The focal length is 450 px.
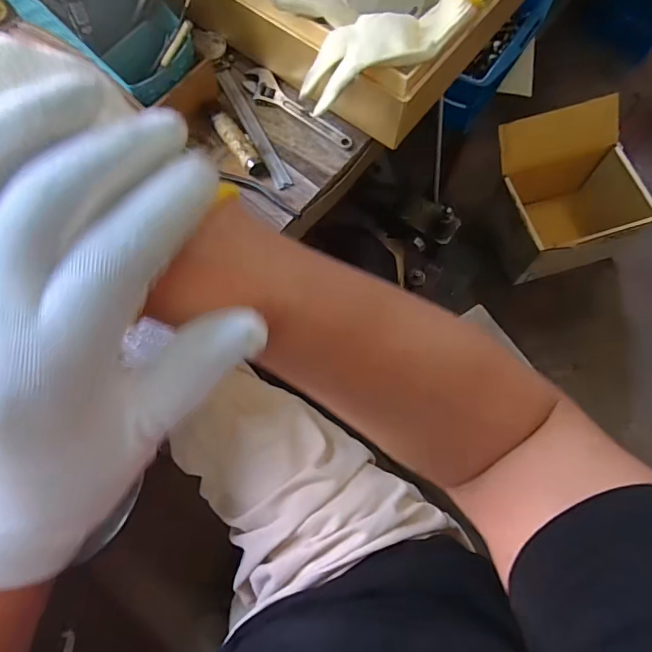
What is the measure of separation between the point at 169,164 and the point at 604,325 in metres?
1.309

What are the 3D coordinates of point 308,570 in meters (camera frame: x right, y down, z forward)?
(-0.018, 0.249, 0.469)

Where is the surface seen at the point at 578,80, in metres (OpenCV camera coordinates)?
(0.810, -0.788, 1.421)

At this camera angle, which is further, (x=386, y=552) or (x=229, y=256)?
(x=386, y=552)

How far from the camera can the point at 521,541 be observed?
21.7 cm

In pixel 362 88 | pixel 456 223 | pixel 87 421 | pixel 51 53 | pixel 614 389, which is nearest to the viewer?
pixel 87 421

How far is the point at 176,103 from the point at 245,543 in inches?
18.93

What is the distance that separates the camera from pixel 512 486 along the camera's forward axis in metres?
0.238

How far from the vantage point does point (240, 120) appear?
0.482 m

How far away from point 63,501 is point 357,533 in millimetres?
372

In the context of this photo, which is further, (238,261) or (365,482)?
(365,482)

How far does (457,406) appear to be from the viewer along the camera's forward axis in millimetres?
234

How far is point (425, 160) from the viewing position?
0.825 m

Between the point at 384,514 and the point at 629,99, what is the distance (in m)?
1.579

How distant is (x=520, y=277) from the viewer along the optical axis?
1.183m

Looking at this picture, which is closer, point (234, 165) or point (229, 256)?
point (229, 256)

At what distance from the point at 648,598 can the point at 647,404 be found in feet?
3.868

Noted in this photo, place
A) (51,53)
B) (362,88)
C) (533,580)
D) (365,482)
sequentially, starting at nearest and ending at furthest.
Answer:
(51,53), (533,580), (362,88), (365,482)

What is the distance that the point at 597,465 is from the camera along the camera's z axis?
217 millimetres

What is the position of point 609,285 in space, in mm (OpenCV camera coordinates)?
(747, -107, 1181)

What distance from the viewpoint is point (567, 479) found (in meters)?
0.216

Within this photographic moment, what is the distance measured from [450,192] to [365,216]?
1.006ft

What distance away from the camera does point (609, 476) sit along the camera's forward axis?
8.22 inches
